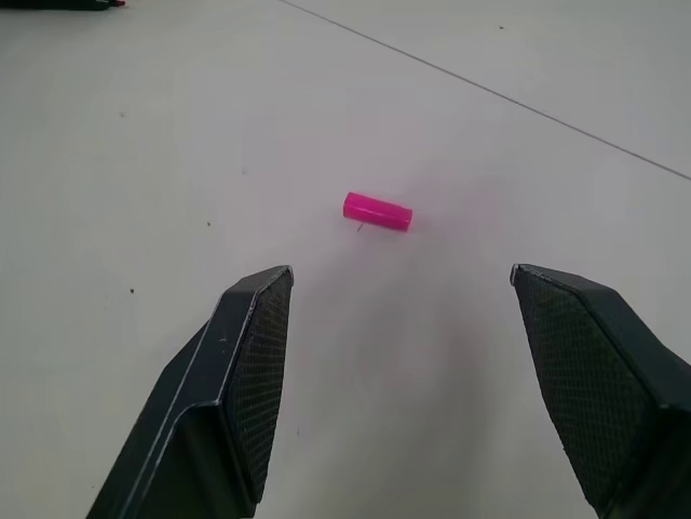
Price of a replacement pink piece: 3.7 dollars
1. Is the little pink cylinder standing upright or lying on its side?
Lying on its side
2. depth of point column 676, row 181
0.205 meters.
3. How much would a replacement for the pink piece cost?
3.7 dollars
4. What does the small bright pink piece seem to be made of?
It seems to be made of plastic.
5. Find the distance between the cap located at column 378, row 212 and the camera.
0.175 meters, roughly.
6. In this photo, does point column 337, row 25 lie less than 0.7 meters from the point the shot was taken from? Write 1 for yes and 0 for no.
1
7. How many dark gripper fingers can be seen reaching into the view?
There are two gripper fingers.
